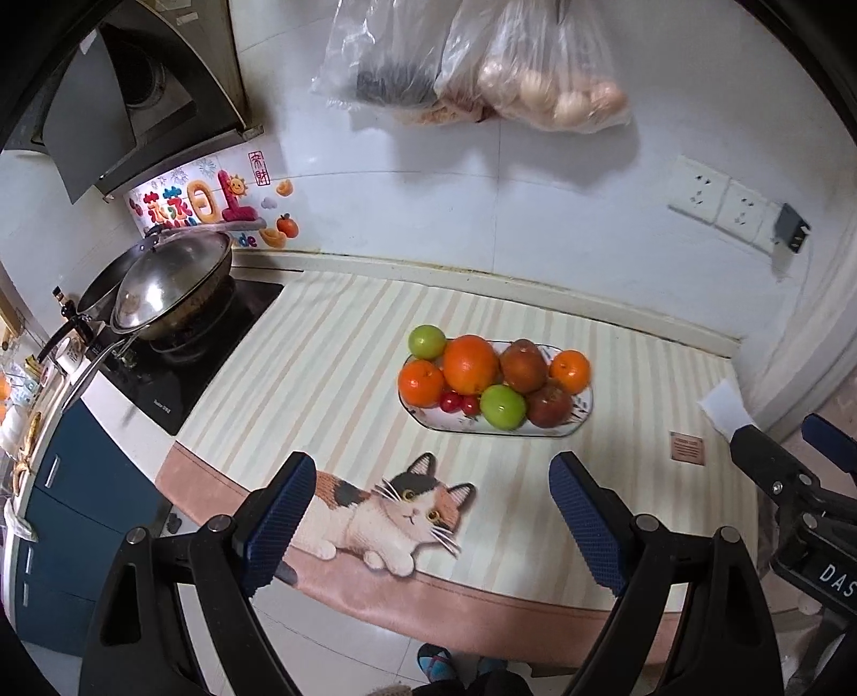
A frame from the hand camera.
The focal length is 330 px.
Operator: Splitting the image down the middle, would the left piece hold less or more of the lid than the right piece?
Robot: More.
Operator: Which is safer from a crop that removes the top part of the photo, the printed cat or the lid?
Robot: The printed cat.
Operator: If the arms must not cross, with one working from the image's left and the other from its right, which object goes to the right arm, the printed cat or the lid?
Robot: The printed cat.
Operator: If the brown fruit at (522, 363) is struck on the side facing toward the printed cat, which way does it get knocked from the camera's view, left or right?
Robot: Right.
